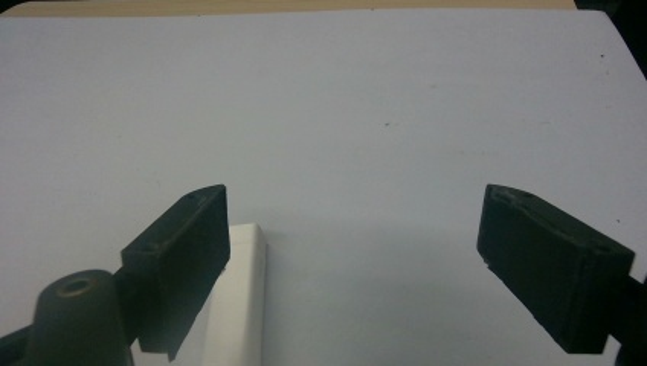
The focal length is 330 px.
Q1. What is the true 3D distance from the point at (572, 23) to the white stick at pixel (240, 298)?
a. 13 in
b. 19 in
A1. a. 13 in

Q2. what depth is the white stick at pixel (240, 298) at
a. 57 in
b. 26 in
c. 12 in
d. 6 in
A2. d. 6 in

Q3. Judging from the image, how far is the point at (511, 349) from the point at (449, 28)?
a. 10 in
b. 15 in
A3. a. 10 in

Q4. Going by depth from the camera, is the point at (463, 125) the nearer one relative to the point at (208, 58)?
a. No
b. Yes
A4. b. Yes

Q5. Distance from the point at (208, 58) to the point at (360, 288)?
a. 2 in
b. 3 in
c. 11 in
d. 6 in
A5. c. 11 in

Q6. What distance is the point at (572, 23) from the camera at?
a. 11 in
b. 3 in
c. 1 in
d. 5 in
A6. a. 11 in

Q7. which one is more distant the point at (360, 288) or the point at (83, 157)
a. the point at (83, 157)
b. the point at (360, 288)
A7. a. the point at (83, 157)

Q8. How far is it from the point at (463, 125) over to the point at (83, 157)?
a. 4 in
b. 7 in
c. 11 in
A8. c. 11 in

